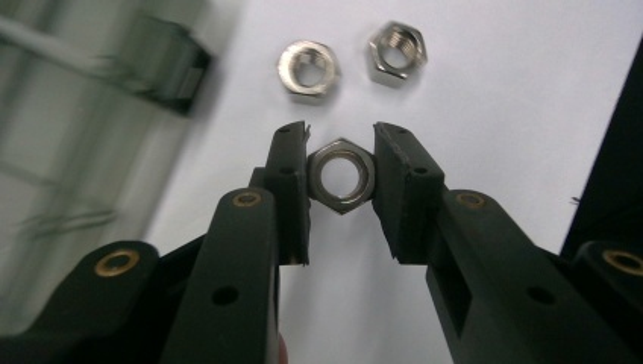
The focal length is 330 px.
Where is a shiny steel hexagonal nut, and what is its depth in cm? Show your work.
Location: (340, 149)
Opposite edges: (341, 138), (341, 213)
Apparent span = 213 - 138 = 75 px
Physical span ≈ 2.3 cm
Depth = focal length * physical span / apparent span = 330 * 2.3 / 75 = 10.1 cm
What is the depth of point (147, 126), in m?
0.131
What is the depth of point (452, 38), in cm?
13.9
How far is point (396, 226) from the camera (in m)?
0.088
